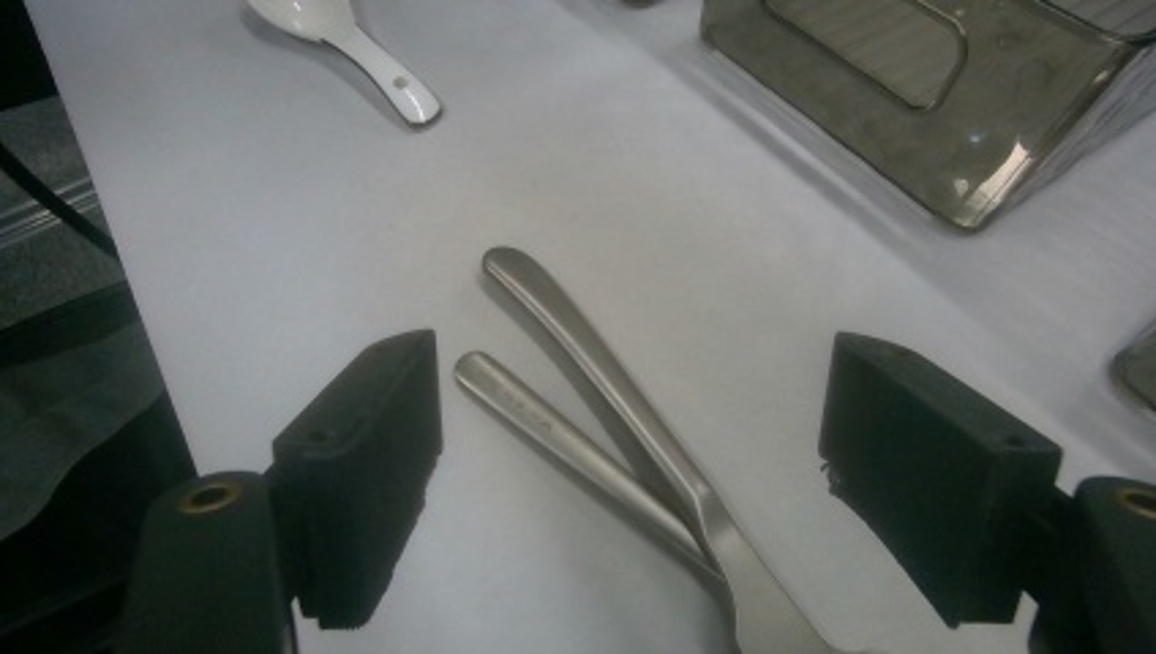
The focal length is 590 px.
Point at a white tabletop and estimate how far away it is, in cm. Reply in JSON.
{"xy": [246, 205], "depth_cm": 22.5}
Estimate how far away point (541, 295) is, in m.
0.198
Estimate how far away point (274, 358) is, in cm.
19.1
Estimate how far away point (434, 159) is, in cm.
23.5
